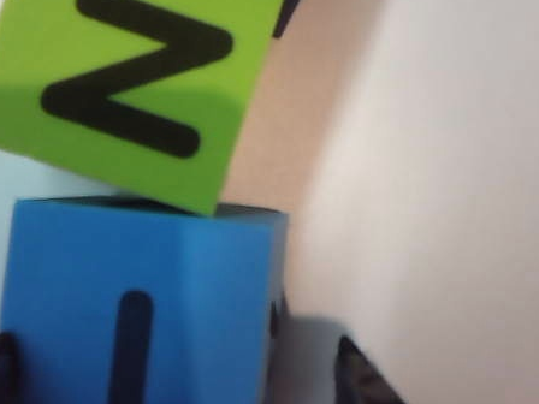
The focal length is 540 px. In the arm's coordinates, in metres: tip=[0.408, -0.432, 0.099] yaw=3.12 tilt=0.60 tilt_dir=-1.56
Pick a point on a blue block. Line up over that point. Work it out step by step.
Blue block: at (140, 312)
Going straight down, the gripper lands at: (175, 351)
Offset right in the picture ≈ -0.006 m
Offset up in the picture ≈ 0.007 m
Picture right, in the arm's axes = (cos(yaw), sin(yaw)) = (cos(3.12), sin(3.12)) = (-1.000, 0.022)
Picture up, in the arm's axes = (-sin(yaw), cos(yaw)) = (-0.022, -1.000)
Move = offset right × picture right + offset up × picture up = -0.006 × (-1.000, 0.022) + 0.007 × (-0.022, -1.000) = (0.006, -0.007) m
New position = tip + move = (0.408, -0.432) + (0.006, -0.007) = (0.414, -0.439) m
Distance to move = √(0.006² + (-0.007)²) = 0.009 m
Lined up to begin with (within 0.02 m)? 0.009 < 0.02, so yes
